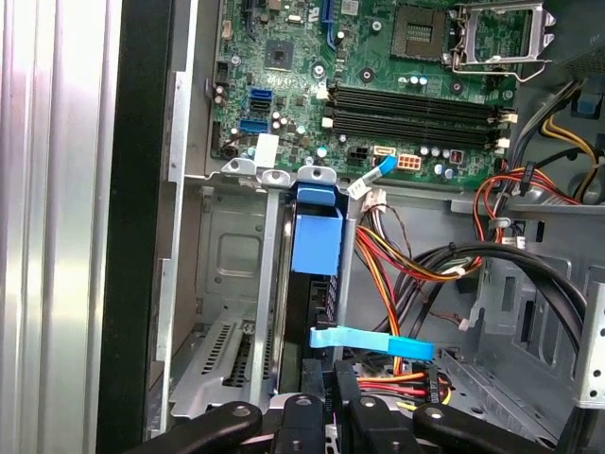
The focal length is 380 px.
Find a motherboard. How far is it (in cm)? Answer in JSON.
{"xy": [350, 79], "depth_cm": 30.7}
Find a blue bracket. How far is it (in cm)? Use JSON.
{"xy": [341, 336], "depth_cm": 16.9}
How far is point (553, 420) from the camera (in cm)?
23.9
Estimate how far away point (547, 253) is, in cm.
25.9
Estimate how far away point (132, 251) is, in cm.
15.2
